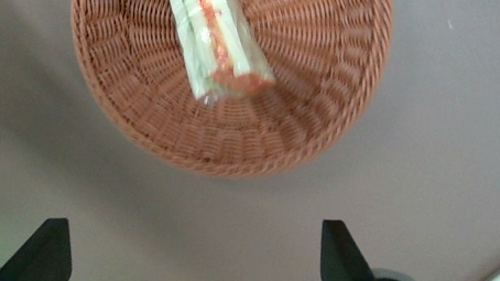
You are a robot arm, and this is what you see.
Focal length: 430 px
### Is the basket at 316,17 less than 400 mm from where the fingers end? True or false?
True

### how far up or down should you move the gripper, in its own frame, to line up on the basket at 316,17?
Up by 78 mm

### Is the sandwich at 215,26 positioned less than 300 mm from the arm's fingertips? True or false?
True

